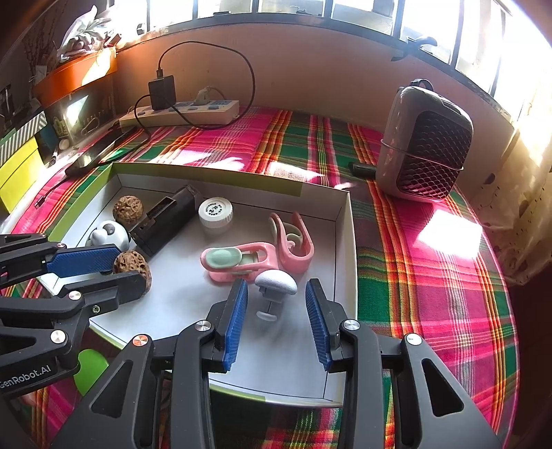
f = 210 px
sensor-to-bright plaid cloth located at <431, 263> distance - 0.165 metres.
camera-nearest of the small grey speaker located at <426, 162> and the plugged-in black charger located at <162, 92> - The small grey speaker.
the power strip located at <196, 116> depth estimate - 0.307 metres.
